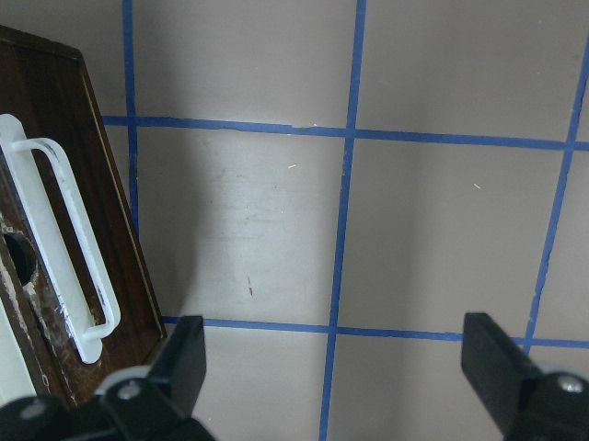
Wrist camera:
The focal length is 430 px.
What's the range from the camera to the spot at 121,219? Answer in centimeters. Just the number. 46.4
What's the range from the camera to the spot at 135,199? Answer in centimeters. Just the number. 48.4
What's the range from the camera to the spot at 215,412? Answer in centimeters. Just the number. 55.2
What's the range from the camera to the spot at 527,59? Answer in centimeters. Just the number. 44.3
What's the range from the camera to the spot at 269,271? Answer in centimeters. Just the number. 50.4
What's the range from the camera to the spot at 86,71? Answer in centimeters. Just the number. 45.1
